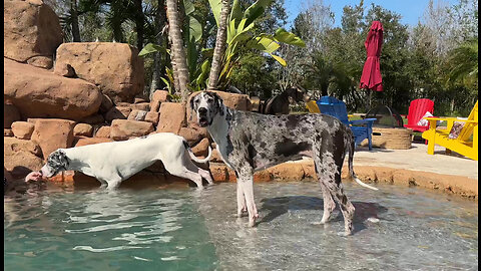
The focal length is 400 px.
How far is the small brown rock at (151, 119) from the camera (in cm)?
714.8
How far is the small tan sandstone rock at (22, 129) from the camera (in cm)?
672.3
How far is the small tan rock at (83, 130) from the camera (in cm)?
714.1
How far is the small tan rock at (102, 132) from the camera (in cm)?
716.8
